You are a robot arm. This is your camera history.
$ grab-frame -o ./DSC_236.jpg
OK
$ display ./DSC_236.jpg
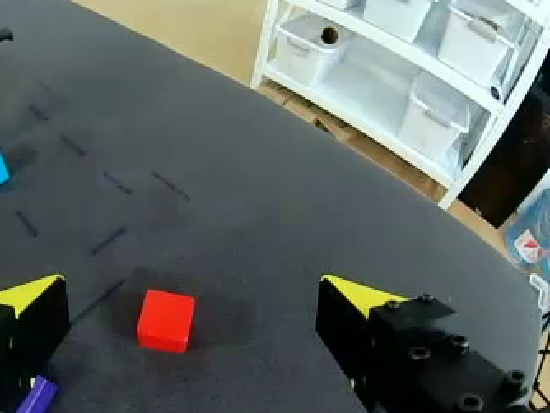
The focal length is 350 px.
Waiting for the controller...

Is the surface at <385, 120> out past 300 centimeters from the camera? nope
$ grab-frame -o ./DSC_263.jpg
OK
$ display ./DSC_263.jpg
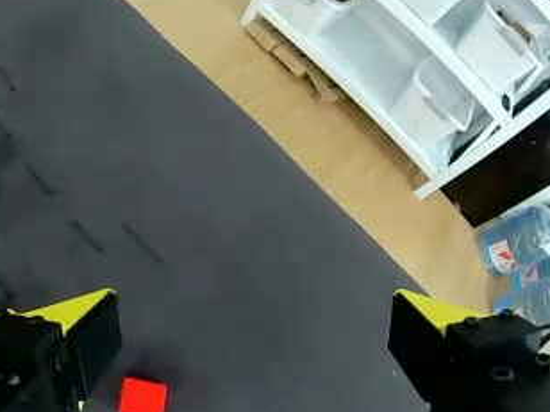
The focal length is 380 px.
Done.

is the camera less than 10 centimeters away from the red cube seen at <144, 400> nope
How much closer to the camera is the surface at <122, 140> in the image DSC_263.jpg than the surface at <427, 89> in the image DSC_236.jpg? 102.7 centimeters
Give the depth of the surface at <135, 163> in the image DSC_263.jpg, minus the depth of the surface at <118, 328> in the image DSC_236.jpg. 12.4 centimeters
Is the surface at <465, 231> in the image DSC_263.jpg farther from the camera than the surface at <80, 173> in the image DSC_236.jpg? yep
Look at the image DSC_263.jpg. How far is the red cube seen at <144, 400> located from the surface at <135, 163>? 20.6 centimeters
